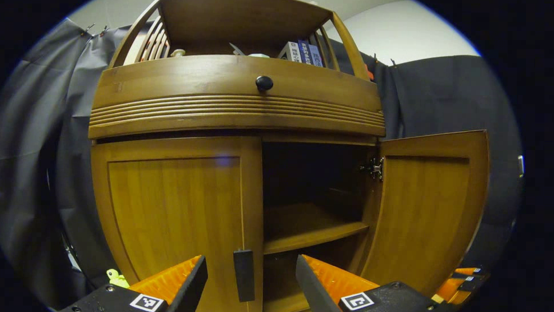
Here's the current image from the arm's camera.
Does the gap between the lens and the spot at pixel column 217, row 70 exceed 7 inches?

yes

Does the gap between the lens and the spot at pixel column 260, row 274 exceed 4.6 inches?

yes

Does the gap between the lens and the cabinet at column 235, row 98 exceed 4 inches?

yes

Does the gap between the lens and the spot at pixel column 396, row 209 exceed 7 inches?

yes

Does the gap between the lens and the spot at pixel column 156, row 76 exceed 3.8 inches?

yes

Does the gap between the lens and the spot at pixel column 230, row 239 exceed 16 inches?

no

